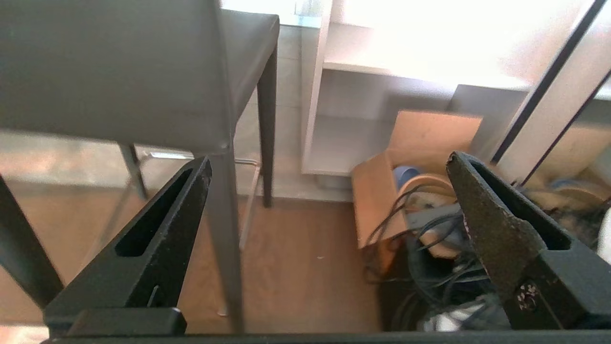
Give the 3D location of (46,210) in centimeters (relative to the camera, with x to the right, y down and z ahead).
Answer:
(-73.7, 10.7, 85.6)

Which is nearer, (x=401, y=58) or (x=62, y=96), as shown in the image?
(x=62, y=96)

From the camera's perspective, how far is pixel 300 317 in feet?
2.351

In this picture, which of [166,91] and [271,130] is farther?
[271,130]

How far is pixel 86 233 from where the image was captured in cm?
81.9

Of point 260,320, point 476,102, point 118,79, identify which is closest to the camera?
point 118,79

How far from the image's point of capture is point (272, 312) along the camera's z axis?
2.354 ft

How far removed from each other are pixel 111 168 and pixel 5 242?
23.75 inches

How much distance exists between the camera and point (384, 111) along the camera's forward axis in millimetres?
1151

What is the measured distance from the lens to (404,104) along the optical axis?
1142 mm

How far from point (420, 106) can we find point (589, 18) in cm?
53.2

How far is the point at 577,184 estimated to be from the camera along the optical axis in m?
0.887

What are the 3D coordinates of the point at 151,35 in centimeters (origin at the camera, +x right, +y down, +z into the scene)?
(-12.2, -10.8, 23.9)

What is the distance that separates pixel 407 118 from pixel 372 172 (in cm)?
17.1

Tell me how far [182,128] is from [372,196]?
1.873 ft

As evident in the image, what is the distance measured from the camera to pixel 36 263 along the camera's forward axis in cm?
49.1

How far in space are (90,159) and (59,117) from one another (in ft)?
2.881

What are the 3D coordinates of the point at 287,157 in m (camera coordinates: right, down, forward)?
(-0.074, -0.056, 1.132)

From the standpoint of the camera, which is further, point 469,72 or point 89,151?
point 89,151

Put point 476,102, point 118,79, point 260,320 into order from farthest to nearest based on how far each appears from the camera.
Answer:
point 476,102 > point 260,320 > point 118,79

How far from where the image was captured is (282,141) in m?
1.205

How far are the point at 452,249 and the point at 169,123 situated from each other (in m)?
0.489

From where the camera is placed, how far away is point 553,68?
28.23 inches
